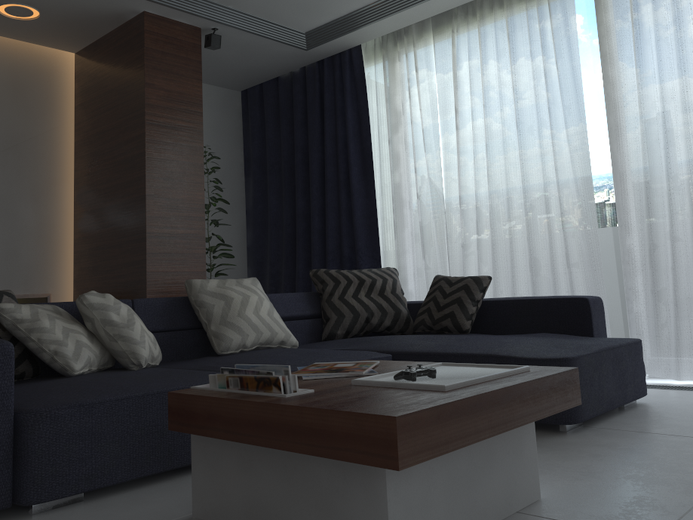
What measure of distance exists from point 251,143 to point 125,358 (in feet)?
12.2

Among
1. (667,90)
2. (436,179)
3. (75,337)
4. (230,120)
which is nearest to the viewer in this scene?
(75,337)

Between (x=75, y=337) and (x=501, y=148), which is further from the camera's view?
(x=501, y=148)

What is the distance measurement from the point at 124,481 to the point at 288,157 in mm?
4023

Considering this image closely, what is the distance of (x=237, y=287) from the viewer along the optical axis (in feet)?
11.4

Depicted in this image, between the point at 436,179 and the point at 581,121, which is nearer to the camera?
the point at 581,121

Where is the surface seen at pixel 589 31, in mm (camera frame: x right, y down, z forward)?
(1556, -1461, 4129)

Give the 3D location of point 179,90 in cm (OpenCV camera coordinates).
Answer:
(-117, -118, 458)

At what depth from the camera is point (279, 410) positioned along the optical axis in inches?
60.3

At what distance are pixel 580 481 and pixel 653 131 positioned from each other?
245 centimetres

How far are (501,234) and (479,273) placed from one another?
31 cm

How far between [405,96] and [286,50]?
3.49ft

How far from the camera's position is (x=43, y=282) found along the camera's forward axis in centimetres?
501

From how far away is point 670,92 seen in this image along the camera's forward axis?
3.68 meters

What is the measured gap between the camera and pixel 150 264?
14.3 ft

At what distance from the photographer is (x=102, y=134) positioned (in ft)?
15.7

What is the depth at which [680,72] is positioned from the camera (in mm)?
3571

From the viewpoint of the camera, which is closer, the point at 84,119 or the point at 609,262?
the point at 609,262

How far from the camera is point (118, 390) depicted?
2.21m

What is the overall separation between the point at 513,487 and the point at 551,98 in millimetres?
3022

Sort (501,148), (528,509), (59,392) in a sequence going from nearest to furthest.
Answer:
(528,509), (59,392), (501,148)

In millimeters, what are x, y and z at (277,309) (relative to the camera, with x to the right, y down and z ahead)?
(-392, 278, 3865)

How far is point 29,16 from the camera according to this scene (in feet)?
14.6
